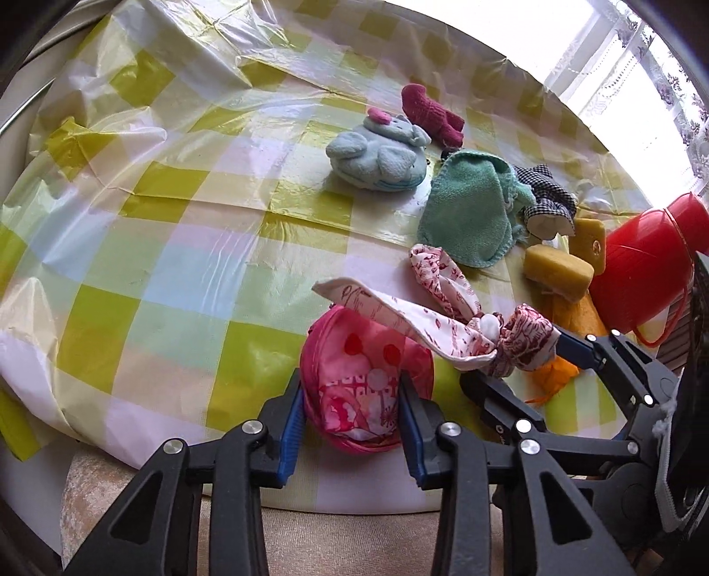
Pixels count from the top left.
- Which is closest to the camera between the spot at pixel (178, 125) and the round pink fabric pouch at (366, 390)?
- the round pink fabric pouch at (366, 390)
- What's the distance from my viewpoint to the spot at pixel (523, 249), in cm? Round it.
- 23 centimeters
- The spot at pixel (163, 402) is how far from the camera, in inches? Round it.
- 4 inches
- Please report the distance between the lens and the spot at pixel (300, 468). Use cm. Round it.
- 11 centimeters
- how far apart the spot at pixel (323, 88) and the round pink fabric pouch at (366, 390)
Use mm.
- 360 millimeters
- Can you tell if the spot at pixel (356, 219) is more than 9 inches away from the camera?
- no
